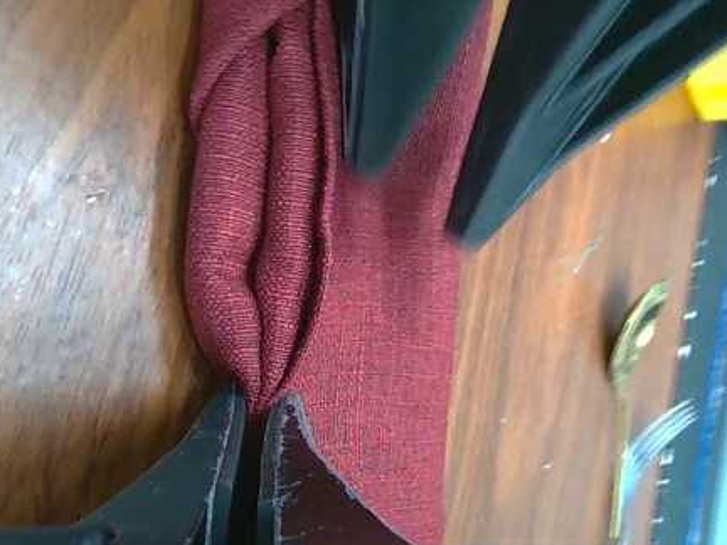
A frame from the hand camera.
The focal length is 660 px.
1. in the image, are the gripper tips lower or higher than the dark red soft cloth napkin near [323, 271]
In the image, the gripper tips appear lower than the dark red soft cloth napkin near [323, 271].
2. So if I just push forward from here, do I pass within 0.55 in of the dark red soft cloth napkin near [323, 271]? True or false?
False
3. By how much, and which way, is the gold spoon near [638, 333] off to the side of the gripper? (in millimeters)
My estimate is 175 mm right.
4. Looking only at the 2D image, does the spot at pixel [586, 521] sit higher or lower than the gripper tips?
In the 2D image, the spot at pixel [586, 521] appears lower than the gripper tips.
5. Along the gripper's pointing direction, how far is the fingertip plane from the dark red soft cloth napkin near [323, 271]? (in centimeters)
Looks like 2.2 cm.
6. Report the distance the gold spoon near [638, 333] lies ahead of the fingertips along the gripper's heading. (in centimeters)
Around 11.5 cm forward.
